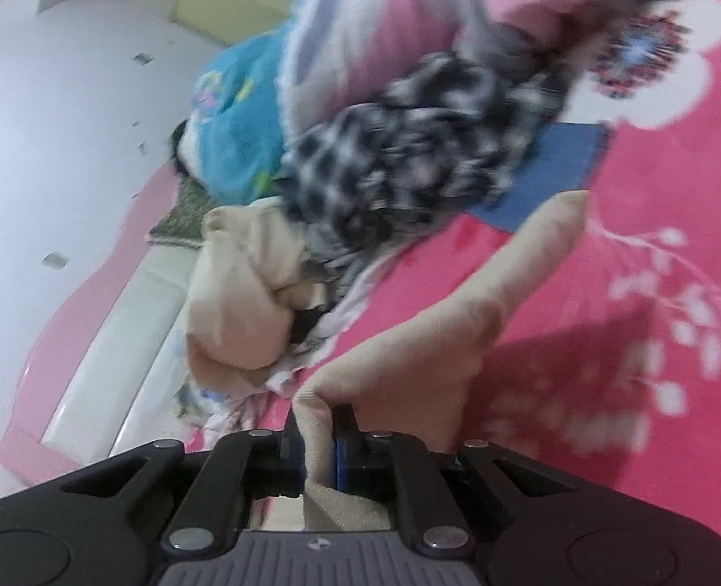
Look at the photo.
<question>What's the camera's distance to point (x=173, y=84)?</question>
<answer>It's about 174.8 cm away.</answer>
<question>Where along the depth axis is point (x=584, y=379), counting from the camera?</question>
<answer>Roughly 24.5 cm from the viewpoint.</answer>
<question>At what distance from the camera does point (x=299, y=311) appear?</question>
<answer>72.0 cm, roughly.</answer>
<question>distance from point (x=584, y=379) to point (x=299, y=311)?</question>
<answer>Looks like 53.4 cm.</answer>
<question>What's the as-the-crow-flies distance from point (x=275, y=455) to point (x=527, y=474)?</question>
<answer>They're about 5.4 cm apart.</answer>
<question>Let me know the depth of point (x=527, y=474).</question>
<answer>Around 7.5 cm.</answer>
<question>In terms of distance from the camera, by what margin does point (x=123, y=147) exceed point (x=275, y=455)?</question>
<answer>By about 139.4 cm.</answer>
